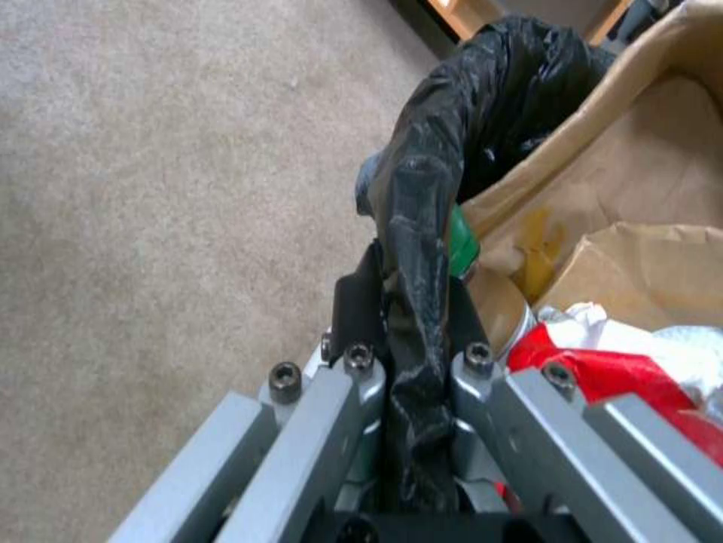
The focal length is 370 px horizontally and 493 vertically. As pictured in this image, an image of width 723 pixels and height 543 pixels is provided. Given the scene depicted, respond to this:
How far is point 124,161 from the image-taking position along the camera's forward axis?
509 millimetres

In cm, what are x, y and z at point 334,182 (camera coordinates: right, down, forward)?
(-4.9, -12.4, 68.9)

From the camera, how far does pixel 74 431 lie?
14.49 inches

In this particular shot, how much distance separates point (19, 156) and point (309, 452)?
0.57m

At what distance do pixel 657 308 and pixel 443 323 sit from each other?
4.44 inches

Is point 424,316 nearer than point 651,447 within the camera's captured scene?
No

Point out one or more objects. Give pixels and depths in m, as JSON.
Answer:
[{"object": "green-capped bottle", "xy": [460, 243], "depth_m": 0.141}]

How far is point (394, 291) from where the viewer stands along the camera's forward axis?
97mm

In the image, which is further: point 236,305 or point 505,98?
point 236,305

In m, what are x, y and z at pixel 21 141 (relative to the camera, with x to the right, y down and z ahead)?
(-0.424, -0.121, 0.456)

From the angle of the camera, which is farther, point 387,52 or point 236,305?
point 387,52

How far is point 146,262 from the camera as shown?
0.47 meters

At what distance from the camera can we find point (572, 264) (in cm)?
16.1

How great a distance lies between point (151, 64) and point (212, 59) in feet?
0.35

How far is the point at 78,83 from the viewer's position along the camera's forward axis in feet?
1.72

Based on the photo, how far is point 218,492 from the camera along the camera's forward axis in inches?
2.64

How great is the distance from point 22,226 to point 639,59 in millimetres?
566

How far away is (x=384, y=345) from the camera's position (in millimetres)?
96
